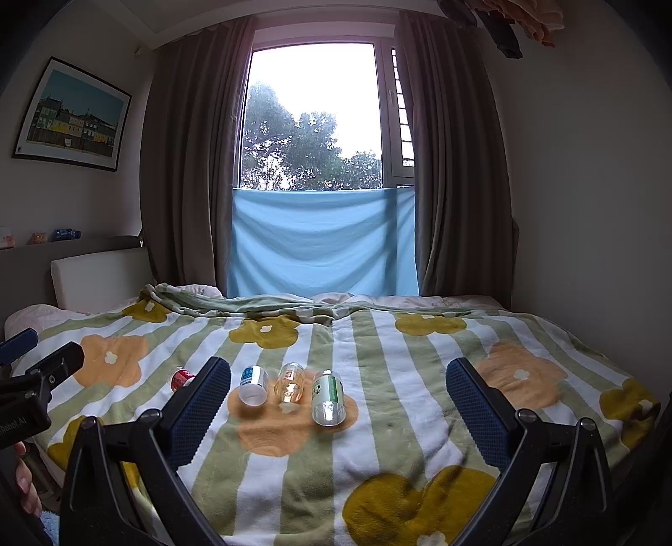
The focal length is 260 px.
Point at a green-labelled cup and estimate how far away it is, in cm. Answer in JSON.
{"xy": [328, 397], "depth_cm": 43.0}
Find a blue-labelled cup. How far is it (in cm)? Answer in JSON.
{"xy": [254, 385], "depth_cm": 48.3}
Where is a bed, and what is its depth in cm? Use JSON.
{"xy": [420, 336], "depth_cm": 74.9}
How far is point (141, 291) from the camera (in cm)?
91.7
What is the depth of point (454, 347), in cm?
66.2
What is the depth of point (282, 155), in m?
1.354
